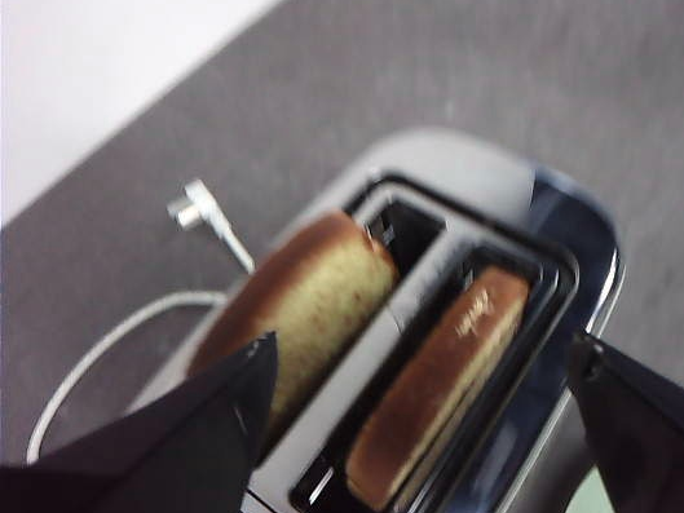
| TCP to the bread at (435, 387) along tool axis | 8.8 cm |
